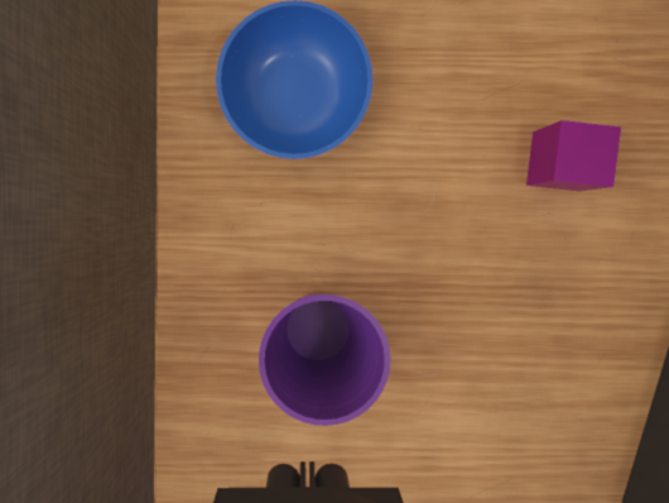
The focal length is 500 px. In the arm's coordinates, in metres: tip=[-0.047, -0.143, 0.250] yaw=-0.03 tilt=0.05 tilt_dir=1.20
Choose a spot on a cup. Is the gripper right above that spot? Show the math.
Cup: at (325, 359)
Spot straight below the gripper: (301, 346)
Error right in the image: about 0.015 m
Error up in the image: about -0.009 m
Image right, in the arm's axes = (cos(yaw), sin(yaw)) = (cos(-0.03), sin(-0.03)) = (1.000, -0.030)
Image up, in the arm's axes = (-sin(yaw), cos(yaw)) = (0.030, 1.000)
Move = error right * image right + error up * image up = 0.015 * (1.000, -0.030) + (-0.009) * (0.030, 1.000) = (0.015, -0.009) m
Target = tip + move = (-0.047, -0.143) + (0.015, -0.009) = (-0.032, -0.152) m
Length of the move = sqrt(0.015^2 + (-0.009)^2) = 0.017 m
Lined up (within 0.02 m)? 0.017 < 0.02, so yes
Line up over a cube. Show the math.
Cube: at (573, 156)
Spot straight below the gripper: (301, 346)
Error right in the image: about 0.160 m
Error up in the image: about 0.118 m
Image right, in the arm's axes = (cos(yaw), sin(yaw)) = (cos(-0.03), sin(-0.03)) = (1.000, -0.030)
Image up, in the arm's axes = (-sin(yaw), cos(yaw)) = (0.030, 1.000)
Move = error right * image right + error up * image up = 0.160 * (1.000, -0.030) + 0.118 * (0.030, 1.000) = (0.164, 0.113) m
Target = tip + move = (-0.047, -0.143) + (0.164, 0.113) = (0.117, -0.030) m
Length of the move = sqrt(0.164^2 + 0.113^2) = 0.199 m
Lined up already (within 0.02 m)? 0.199 >= 0.02, so no
